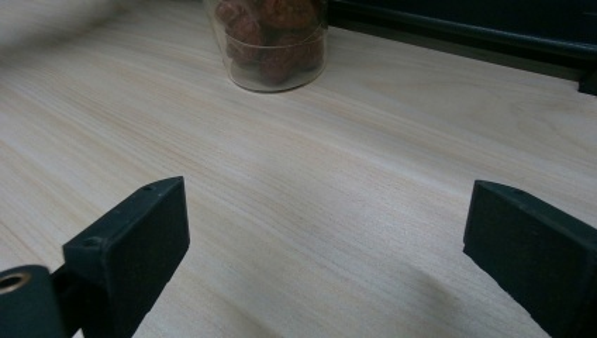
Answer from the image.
Where in the image do you see a pale wooden table, and how far from the camera (in centimeters)?
(282, 175), 14.4 cm
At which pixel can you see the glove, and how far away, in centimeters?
No glove in view.
